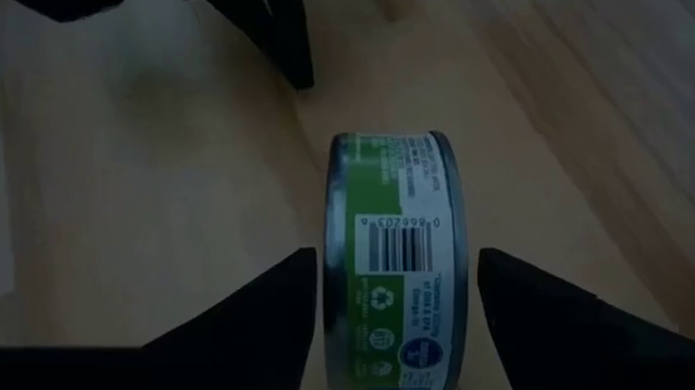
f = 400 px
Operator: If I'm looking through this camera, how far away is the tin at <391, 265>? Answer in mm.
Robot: around 94 mm
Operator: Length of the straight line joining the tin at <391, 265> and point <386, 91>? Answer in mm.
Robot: around 139 mm
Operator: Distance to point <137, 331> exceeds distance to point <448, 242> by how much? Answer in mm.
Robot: around 68 mm
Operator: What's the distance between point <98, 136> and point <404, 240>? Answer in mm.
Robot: around 175 mm
